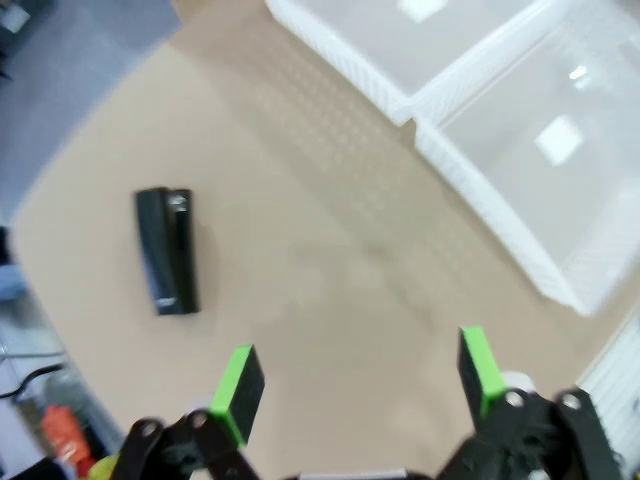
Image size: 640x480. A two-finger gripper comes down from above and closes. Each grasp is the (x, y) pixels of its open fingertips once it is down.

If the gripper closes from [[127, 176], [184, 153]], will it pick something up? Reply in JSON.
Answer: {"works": false, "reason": "misses"}

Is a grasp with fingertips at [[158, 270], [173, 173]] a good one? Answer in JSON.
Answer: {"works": false, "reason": "finger_hits_object"}

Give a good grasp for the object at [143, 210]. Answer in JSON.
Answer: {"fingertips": [[135, 242], [202, 258]]}

